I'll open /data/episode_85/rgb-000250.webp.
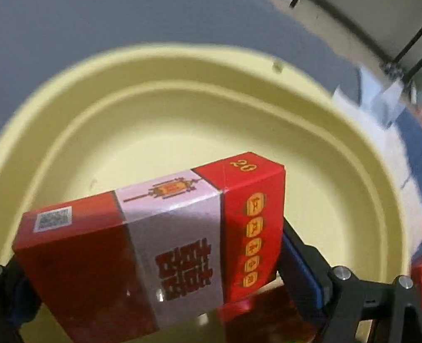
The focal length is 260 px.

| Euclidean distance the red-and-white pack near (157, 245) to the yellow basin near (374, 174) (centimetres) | 15.8 |
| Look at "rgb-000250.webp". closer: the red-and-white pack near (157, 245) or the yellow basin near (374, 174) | red-and-white pack |
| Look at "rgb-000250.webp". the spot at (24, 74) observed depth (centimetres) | 12.9 |
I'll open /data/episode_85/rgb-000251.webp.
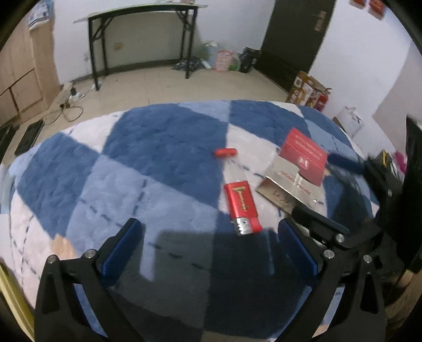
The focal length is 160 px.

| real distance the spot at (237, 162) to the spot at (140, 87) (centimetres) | 136.8 |
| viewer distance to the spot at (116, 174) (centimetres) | 13.4 |
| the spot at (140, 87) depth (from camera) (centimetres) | 115.5 |
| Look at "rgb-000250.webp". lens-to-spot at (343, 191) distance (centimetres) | 16.2 |
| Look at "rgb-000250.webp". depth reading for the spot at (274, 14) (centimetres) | 23.0 |
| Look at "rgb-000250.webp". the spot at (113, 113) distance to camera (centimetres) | 12.2 |
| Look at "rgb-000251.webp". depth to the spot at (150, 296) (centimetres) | 8.9 |
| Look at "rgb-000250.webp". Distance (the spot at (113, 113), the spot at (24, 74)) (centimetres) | 7.9 |
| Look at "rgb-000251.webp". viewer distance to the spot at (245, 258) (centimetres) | 11.6 |
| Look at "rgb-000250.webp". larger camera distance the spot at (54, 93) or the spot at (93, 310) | spot at (54, 93) |
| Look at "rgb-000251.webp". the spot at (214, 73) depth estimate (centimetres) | 154.2 |
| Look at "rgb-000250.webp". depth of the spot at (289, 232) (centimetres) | 10.0 |
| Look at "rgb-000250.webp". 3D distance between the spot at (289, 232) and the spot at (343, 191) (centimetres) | 8.7 |
